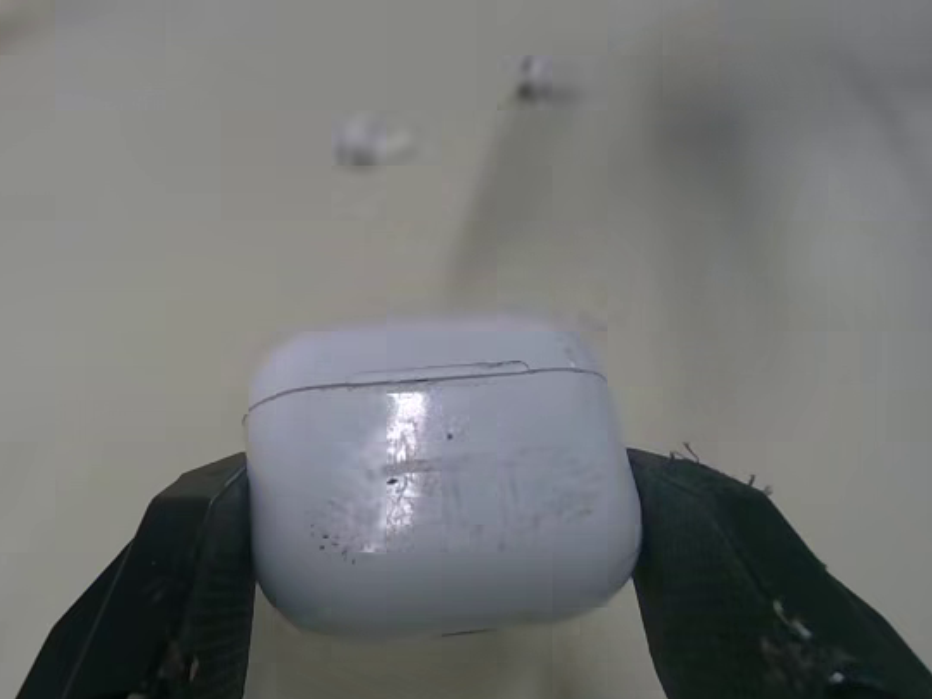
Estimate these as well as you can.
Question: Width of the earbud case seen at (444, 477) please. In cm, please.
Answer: Around 4.9cm, I'd say.

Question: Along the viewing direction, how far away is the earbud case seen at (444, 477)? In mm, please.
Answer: Around 83mm.

